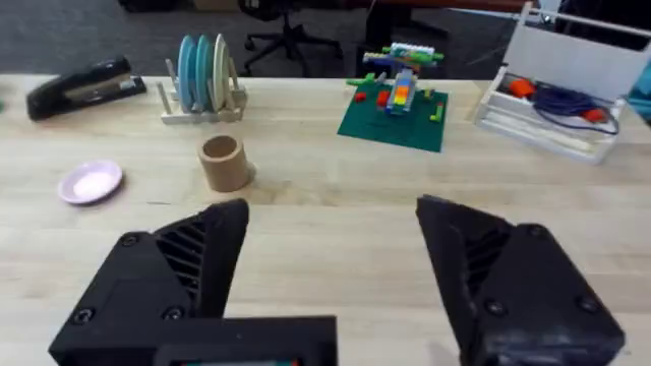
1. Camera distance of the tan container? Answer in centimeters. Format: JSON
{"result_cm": 46.3}
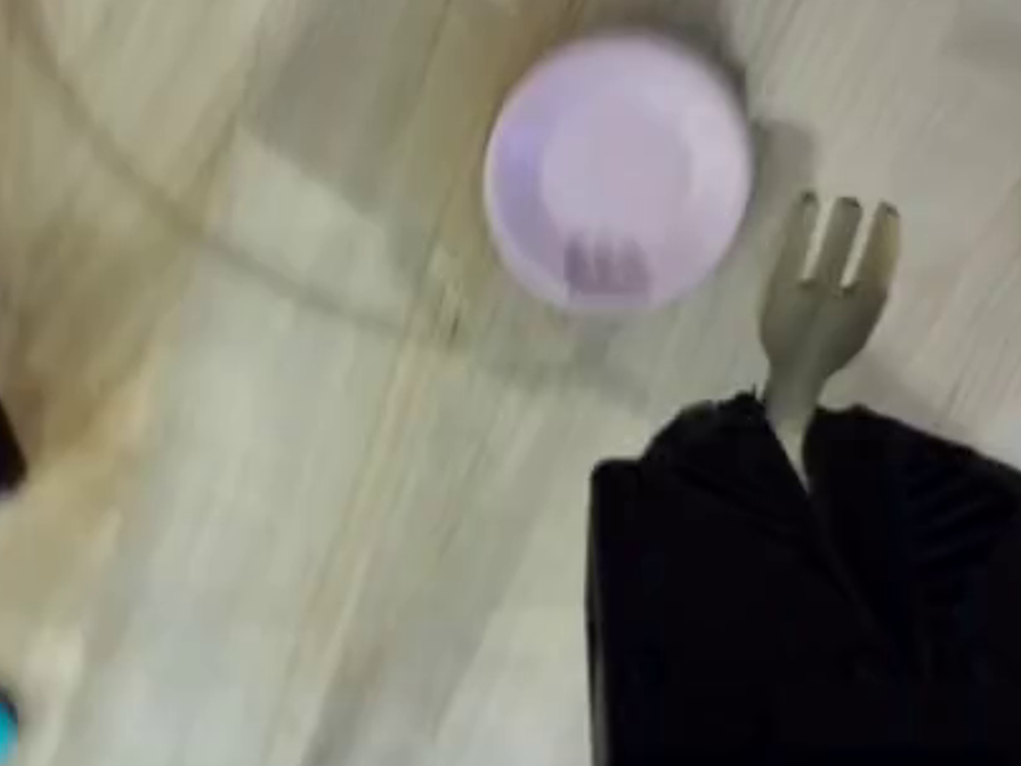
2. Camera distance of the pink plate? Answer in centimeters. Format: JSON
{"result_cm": 27.7}
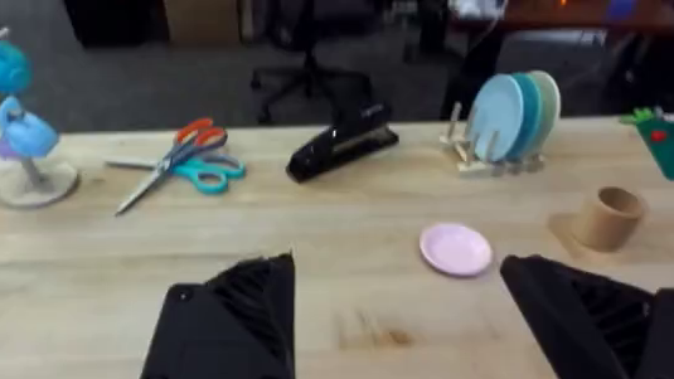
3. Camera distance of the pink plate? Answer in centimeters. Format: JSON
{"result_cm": 53.7}
